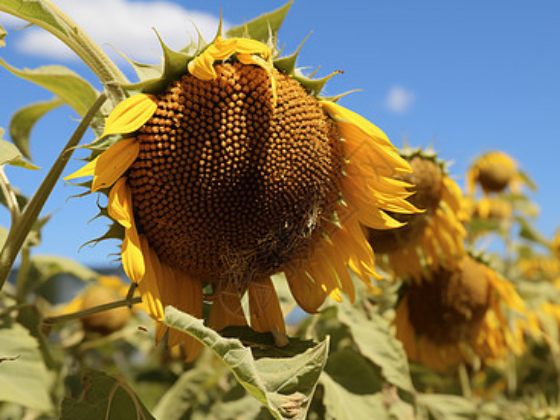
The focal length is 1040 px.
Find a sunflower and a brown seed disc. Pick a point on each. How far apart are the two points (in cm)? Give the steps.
Sunflower: at (243, 187), depth: about 74.1 cm
Brown seed disc: at (234, 174), depth: about 73.7 cm
Difference across the image: about 1.1 cm
Depth difference = 74.1 - 73.7 = 0.4 cm
Straight-line distance = sqrt(difference across the image^2 + depth difference^2) = sqrt(1.1^2 + 0.4^2) = 1.2 cm
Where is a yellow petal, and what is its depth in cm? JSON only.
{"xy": [133, 255], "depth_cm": 71.4}
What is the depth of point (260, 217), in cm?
75.3
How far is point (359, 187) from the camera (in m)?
0.818
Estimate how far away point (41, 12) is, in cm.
71.5
